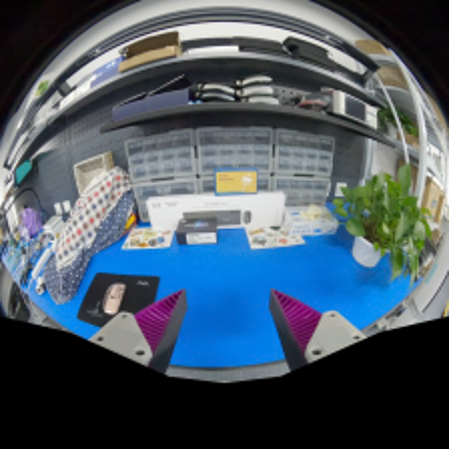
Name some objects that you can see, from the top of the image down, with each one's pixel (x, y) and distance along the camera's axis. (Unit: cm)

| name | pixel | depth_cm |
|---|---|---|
| dark blue box | [137, 105] | 43.1 |
| clear plastic drawer cabinet | [217, 147] | 60.1 |
| clear plastic drawer cabinet | [297, 153] | 61.5 |
| clear plastic drawer cabinet | [165, 155] | 61.0 |
| yellow box | [227, 181] | 60.4 |
| small black box | [189, 231] | 60.5 |
| patterned cloth | [79, 233] | 49.7 |
| sticker sheet | [267, 237] | 64.5 |
| sticker sheet | [139, 239] | 65.8 |
| black mouse pad | [141, 293] | 42.6 |

